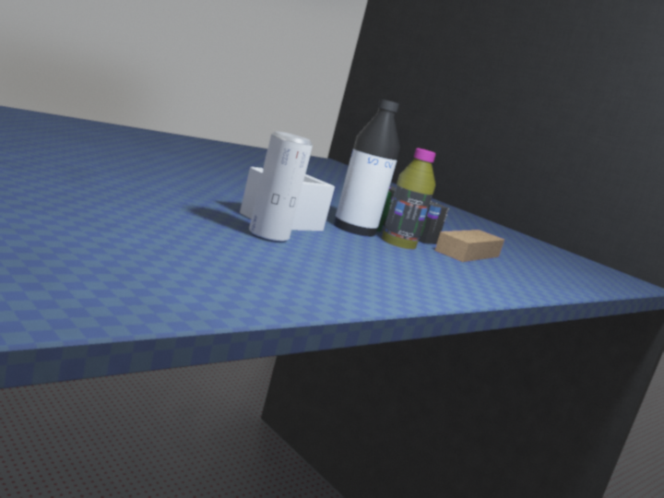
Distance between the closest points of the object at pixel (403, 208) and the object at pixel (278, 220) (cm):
19.7
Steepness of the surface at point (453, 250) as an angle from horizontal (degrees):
90
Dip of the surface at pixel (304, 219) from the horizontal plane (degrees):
90
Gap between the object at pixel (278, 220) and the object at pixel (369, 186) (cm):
15.7
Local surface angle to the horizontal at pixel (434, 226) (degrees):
89
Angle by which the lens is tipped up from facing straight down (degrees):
76
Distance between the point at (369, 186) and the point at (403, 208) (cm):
6.1
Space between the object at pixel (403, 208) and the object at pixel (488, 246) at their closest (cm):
3.3
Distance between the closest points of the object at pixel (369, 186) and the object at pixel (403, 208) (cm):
1.1
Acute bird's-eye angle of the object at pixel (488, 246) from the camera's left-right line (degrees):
52
